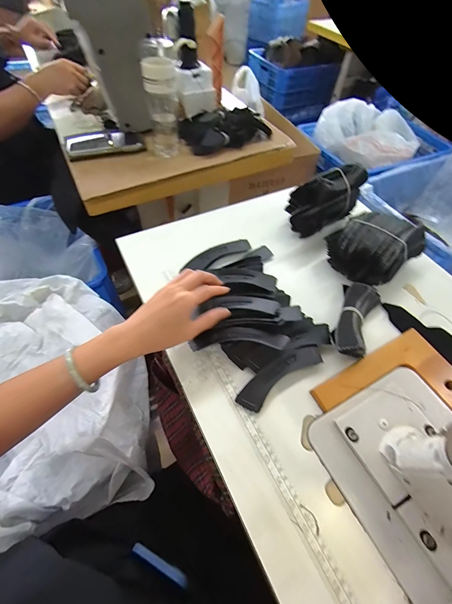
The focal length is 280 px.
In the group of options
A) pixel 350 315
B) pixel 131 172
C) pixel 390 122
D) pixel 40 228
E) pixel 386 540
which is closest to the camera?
pixel 386 540

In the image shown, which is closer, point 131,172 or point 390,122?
point 131,172

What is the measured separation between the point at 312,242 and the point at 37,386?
0.503 m

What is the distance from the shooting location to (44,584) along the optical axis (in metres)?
0.198

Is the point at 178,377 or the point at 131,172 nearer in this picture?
the point at 178,377

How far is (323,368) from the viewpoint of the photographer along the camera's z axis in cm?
40.5

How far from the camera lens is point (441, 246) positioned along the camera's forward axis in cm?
84.1

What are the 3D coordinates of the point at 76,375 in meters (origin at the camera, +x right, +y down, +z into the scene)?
(-0.168, 0.082, 0.316)

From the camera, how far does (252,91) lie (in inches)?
50.20

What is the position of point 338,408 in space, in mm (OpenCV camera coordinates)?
(148, 140, 368)

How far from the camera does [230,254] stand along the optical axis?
515 mm

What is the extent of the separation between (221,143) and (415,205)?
3.169 ft

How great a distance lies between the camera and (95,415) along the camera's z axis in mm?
419

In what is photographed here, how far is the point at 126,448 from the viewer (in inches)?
17.04

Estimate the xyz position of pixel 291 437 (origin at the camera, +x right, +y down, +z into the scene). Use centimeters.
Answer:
(8.3, 17.2, 35.5)

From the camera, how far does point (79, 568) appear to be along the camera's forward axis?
0.232 meters

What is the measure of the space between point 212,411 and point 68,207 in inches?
22.26

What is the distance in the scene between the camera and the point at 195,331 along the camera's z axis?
0.346 meters

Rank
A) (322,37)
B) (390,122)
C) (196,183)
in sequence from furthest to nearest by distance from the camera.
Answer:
(322,37) → (390,122) → (196,183)

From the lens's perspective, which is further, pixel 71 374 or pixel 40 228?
pixel 40 228

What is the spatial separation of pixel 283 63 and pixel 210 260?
67.93 inches

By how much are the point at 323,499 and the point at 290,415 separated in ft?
0.310

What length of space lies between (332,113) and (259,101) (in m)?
0.337
